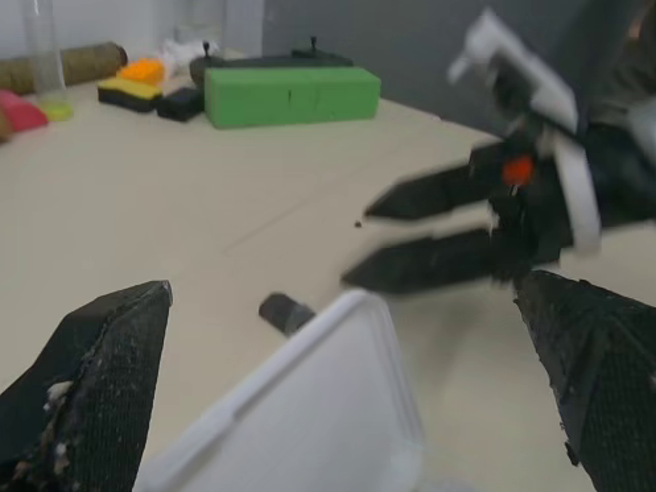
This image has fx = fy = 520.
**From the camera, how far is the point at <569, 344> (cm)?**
8.5 cm

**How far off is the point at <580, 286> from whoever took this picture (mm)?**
88 mm

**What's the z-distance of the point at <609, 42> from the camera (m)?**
0.849 m

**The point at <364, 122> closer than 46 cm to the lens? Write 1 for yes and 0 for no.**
0

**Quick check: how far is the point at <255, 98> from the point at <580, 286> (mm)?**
510 mm

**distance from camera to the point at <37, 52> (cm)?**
50.3 cm

